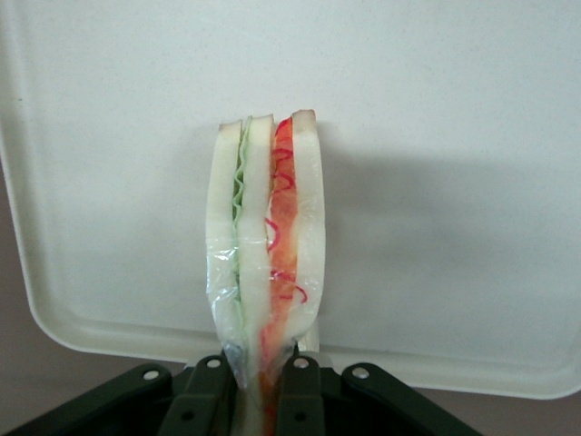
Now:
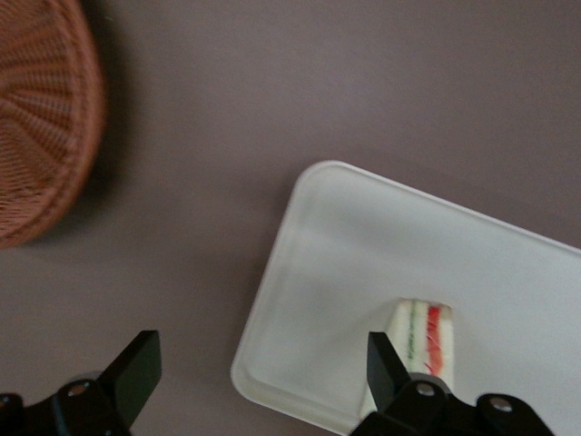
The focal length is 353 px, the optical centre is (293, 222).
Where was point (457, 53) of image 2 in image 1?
out of view
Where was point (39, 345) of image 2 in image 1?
out of view
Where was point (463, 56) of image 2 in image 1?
out of view
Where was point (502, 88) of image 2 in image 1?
out of view
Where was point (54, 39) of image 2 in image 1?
out of view
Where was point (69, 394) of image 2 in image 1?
on the gripper
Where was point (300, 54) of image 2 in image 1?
out of view
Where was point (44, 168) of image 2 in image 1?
out of view
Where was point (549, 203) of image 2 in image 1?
out of view
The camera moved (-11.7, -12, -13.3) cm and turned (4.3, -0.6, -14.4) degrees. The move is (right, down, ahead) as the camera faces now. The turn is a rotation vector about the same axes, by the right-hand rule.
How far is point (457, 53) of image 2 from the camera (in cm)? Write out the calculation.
In image 1: out of view, so can't triangulate
Estimated depth ~ 27.6 cm
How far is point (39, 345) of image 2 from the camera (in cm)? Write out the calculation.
In image 1: out of view, so can't triangulate
Estimated depth ~ 39.8 cm
